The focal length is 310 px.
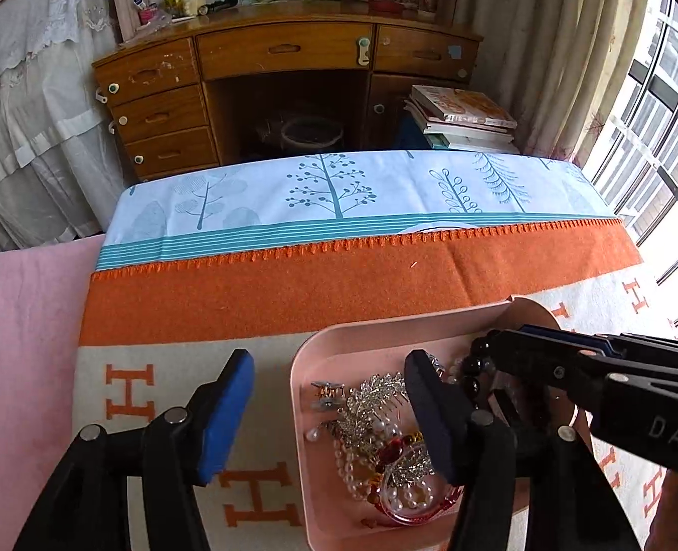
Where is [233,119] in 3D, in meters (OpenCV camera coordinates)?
(-0.385, -0.584, 0.999)

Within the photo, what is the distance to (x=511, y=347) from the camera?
0.118 metres

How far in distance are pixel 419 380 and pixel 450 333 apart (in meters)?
0.115

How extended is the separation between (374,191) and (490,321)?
166 mm

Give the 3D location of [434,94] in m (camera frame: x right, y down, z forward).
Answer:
(0.247, -0.461, 0.665)

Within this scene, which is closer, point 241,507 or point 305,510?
point 305,510

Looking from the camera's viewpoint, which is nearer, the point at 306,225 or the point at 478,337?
the point at 478,337

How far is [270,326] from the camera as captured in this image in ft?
0.697

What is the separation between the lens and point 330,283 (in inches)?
9.21

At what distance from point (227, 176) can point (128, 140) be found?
33.46 inches

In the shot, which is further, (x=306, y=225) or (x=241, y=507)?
(x=306, y=225)

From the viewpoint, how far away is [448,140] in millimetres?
664

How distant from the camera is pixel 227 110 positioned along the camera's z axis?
0.930 m

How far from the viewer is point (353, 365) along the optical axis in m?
0.196

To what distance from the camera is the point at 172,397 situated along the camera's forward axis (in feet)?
0.584

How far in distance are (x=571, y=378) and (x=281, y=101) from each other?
1.311m

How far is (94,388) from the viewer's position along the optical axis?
0.171m
